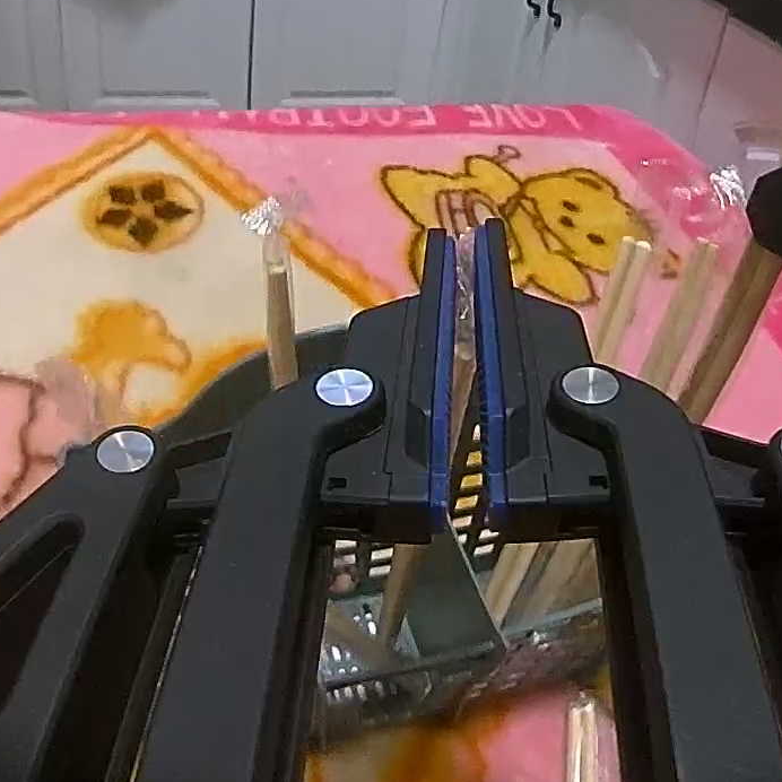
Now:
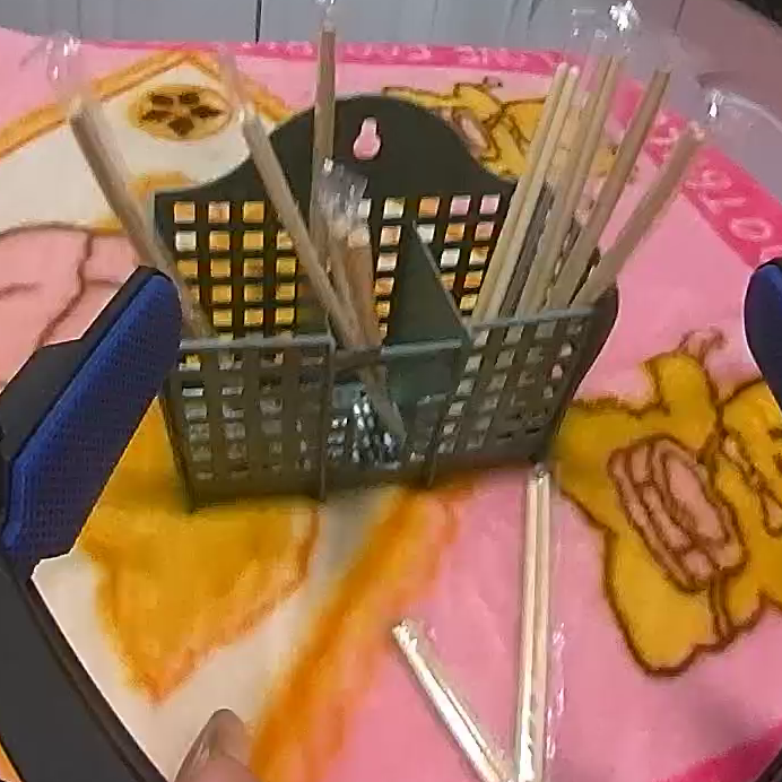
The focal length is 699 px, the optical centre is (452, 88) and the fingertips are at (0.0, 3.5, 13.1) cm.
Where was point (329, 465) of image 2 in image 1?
[329, 723]
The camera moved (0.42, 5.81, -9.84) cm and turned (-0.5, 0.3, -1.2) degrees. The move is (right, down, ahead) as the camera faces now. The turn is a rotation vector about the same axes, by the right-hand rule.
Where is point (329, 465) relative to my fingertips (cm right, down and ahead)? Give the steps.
In image 1: (329, 723)
Lens distortion: too large to triangulate
Estimated depth ≈ 26.1 cm
Right of the camera ≈ -5.2 cm
Down from the camera ≈ 15.9 cm
From the fingertips = (right, down, depth) − fingertips = (-5.2, 15.9, 26.1) − (0.0, 3.5, 13.1) = (-5.2, 12.4, 13.0) cm
Would closing now pinch that exact spot? no
